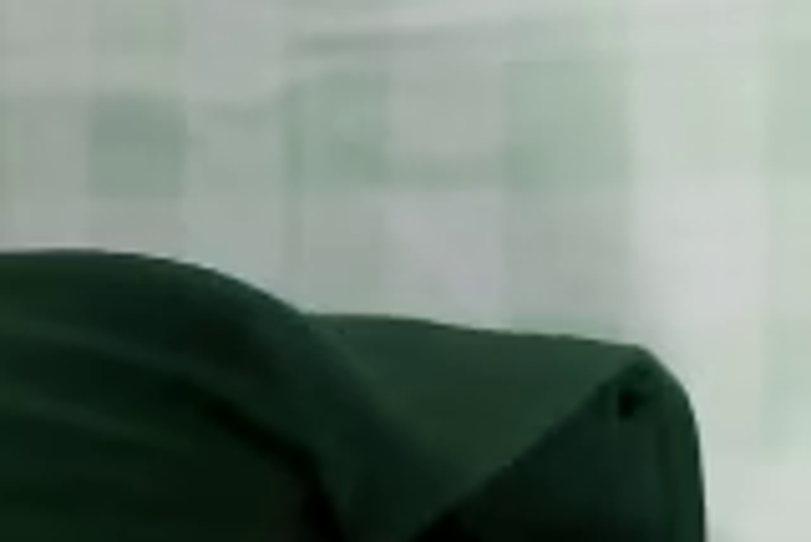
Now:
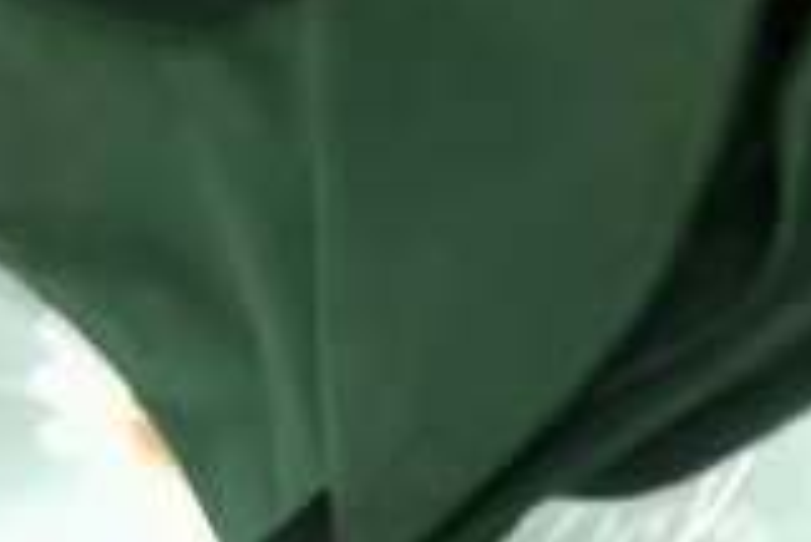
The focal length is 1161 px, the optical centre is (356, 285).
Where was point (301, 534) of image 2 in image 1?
on the gripper
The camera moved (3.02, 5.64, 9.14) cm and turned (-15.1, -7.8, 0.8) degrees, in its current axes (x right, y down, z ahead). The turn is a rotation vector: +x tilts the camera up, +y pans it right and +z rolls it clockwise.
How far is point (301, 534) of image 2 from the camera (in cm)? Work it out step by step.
In image 1: it moves with the camera, so can't triangulate
Depth by eye ≈ 16.7 cm
